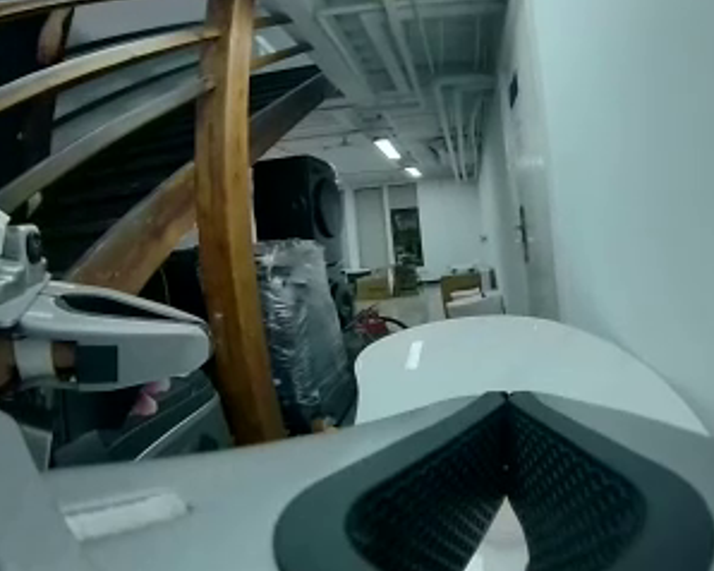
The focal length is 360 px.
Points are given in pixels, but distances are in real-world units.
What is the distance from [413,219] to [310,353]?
2.560 m

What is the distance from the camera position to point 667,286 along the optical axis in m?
0.415

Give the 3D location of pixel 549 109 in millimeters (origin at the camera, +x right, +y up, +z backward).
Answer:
(558, 544, -923)

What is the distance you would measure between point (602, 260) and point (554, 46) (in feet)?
2.072

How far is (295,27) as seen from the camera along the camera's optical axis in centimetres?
185.3

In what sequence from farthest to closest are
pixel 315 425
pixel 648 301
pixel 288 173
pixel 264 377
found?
pixel 288 173 → pixel 315 425 → pixel 264 377 → pixel 648 301

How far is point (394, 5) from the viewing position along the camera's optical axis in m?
1.557

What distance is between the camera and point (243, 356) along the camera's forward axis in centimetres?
143.0

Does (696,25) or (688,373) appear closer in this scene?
(696,25)

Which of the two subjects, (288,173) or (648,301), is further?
(288,173)

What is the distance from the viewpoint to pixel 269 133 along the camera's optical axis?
1892mm

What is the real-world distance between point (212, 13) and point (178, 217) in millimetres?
797

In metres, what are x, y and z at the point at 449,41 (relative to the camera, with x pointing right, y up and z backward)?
(0.492, 1.582, -2.034)

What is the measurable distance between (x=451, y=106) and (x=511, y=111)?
1.274 meters

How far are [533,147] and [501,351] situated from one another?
0.924m

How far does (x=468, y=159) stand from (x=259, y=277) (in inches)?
101.15

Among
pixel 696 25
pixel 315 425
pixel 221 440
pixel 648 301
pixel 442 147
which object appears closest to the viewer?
pixel 696 25

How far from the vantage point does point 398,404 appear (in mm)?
673

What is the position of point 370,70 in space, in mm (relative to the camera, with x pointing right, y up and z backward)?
(4, 1716, -2750)

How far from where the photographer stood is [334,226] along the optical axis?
2.907 m

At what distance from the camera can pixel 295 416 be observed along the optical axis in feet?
6.625

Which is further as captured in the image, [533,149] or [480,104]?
[480,104]

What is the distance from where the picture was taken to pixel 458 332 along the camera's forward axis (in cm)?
101.0
